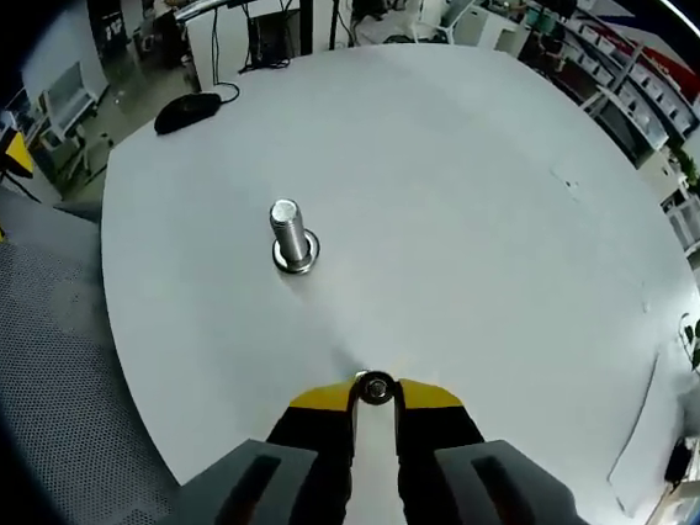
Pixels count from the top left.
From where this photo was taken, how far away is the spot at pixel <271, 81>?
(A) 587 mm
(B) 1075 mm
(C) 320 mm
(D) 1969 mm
(C)
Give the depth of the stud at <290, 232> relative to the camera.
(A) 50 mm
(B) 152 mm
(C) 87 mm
(B)
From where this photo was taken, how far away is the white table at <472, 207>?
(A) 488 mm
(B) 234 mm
(B)
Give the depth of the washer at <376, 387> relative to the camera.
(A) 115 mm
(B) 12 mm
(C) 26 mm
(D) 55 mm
(A)
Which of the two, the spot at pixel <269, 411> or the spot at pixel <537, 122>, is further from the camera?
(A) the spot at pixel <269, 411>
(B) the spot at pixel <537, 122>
(B)
